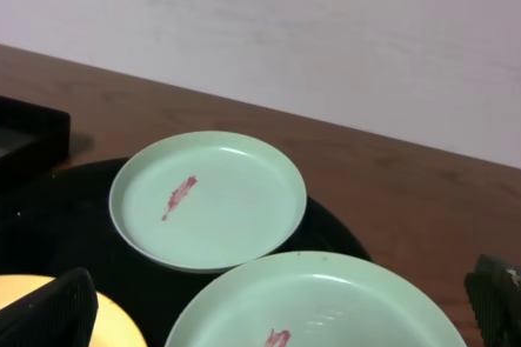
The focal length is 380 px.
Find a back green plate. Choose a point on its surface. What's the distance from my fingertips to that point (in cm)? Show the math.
Where the fingertips would meet: pixel (271, 293), depth ≈ 9.5 cm
Back green plate: pixel (208, 198), depth ≈ 38.2 cm
Ahead = object depth − fingertip depth = 38.2 − 9.5 = 28.7 cm
Right of the fingertips ≈ -6.3 cm
Down from the fingertips ≈ 1.0 cm
Straight-line distance = √(ahead² + right² + down²) = √(28.7² + (-6.3)² + 1.0²) = 29.4 cm
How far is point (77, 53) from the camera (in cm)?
70.9
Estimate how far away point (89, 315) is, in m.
0.094
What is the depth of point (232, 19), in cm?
59.1
